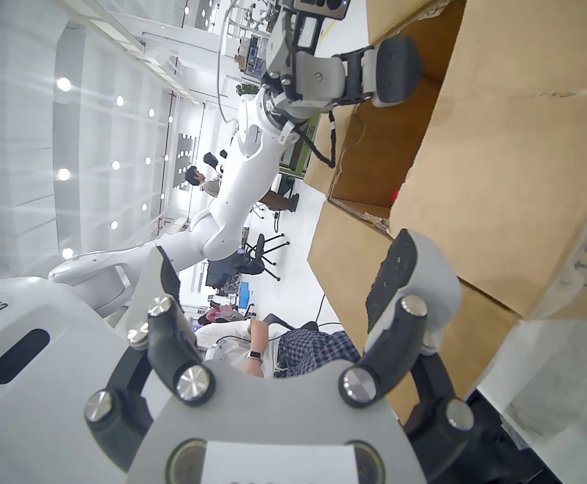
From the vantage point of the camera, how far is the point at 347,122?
0.342m

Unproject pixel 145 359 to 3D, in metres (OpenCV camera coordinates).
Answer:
(-0.049, 0.045, 0.076)

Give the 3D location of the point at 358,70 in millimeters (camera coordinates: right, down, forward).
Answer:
(74, -162, 208)

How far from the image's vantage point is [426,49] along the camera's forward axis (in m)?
0.257

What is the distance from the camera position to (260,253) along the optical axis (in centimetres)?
319.5

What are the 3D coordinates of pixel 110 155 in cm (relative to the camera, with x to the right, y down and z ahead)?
(-375.2, -169.9, 458.8)

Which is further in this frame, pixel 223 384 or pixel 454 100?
pixel 454 100

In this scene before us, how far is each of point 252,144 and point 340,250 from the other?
21.1 centimetres

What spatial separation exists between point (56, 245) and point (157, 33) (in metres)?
4.858

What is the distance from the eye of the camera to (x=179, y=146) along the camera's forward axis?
19.817 ft

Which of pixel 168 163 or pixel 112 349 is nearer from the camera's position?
pixel 112 349

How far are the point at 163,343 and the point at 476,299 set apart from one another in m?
0.169

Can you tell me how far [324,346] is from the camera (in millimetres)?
681

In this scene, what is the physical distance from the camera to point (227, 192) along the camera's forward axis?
41.6cm

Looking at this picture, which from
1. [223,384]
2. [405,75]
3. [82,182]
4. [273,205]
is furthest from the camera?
[82,182]

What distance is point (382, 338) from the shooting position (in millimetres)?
68

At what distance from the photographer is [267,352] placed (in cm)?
95.7

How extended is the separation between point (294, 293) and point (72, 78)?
5251 millimetres

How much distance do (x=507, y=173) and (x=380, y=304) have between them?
12.0 centimetres

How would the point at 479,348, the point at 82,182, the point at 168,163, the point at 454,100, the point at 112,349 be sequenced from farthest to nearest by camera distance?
the point at 168,163 → the point at 82,182 → the point at 112,349 → the point at 454,100 → the point at 479,348

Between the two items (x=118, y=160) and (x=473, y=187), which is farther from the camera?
(x=118, y=160)

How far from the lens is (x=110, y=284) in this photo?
0.421 m

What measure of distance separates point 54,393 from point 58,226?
5.623m
